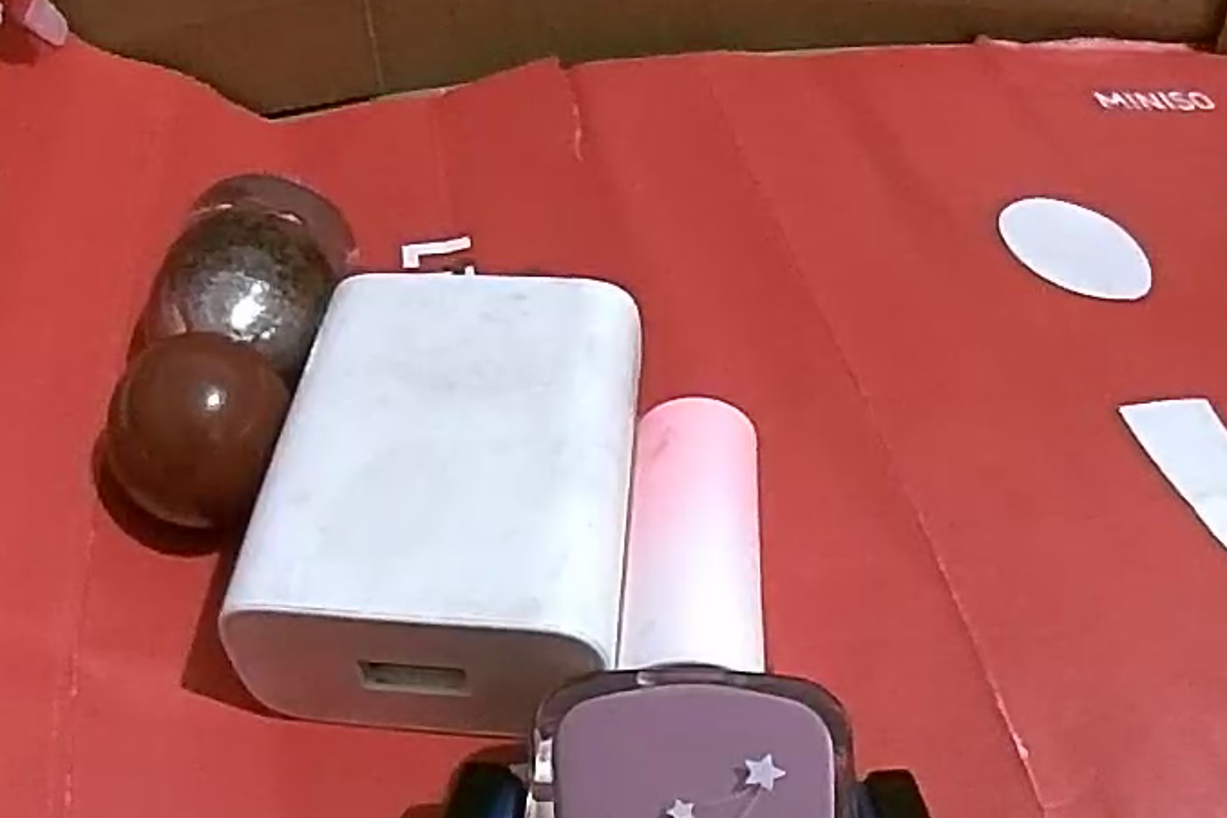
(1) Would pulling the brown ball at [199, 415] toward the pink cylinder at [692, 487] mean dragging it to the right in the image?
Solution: yes
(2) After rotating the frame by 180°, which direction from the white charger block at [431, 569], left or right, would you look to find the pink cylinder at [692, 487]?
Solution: left
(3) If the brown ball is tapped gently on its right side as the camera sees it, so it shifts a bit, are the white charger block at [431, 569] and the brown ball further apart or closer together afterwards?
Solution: further apart
